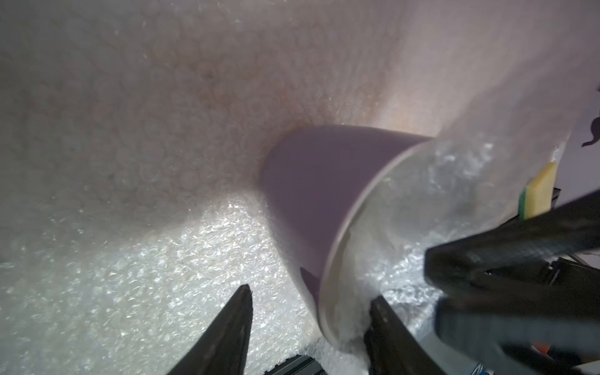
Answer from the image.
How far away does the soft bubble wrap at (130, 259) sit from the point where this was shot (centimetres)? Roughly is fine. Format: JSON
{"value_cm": 12}
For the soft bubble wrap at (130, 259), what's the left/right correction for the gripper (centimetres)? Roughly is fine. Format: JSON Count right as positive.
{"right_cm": -9}
